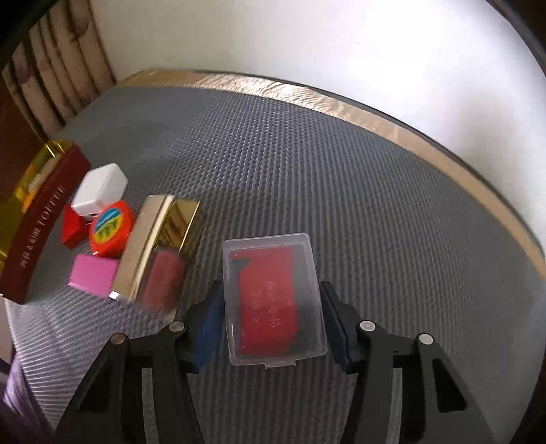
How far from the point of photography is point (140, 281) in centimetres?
11.5

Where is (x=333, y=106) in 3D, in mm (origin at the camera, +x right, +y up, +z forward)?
(96, 196, 250)

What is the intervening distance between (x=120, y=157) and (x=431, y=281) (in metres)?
0.394

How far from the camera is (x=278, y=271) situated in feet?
0.358

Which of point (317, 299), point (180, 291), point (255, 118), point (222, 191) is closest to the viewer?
point (317, 299)

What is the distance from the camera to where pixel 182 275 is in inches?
5.76

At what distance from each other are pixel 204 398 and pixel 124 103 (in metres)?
0.536

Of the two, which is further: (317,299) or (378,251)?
(378,251)

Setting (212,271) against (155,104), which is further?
(155,104)

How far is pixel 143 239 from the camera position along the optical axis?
0.409 ft

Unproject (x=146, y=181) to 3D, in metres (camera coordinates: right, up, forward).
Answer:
(-0.134, 0.067, 0.201)

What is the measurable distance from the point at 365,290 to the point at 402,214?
8.9 cm

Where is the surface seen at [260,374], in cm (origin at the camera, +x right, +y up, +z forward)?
(-0.5, -9.1, 12.5)

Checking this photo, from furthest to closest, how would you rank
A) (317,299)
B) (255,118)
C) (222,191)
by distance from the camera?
(255,118)
(222,191)
(317,299)

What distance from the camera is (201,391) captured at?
120mm

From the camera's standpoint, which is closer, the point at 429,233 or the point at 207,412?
the point at 207,412

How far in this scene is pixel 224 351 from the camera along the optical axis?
0.129 m

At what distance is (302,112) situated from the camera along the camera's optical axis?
23.8cm

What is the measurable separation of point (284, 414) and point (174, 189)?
220 millimetres

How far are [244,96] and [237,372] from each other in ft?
1.102

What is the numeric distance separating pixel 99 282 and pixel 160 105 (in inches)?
12.24

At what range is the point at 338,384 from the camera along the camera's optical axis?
118mm

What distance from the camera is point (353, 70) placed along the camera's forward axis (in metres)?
0.227
